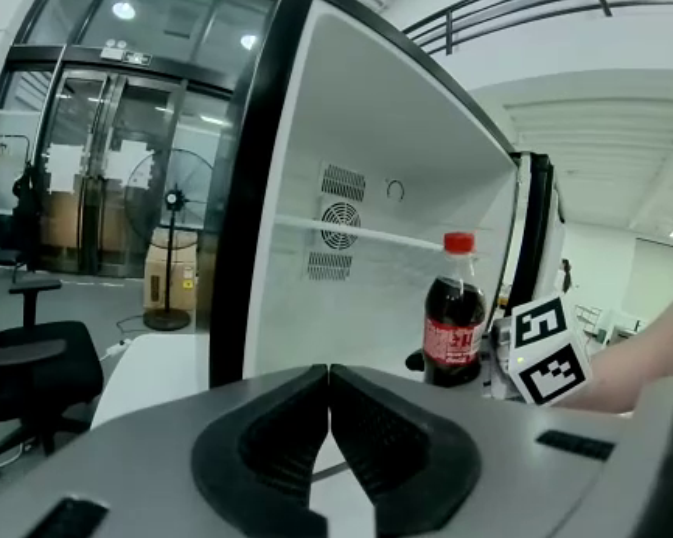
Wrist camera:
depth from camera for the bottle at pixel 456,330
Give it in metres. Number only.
0.215
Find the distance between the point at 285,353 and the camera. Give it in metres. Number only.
0.407
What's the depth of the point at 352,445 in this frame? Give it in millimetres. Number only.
91
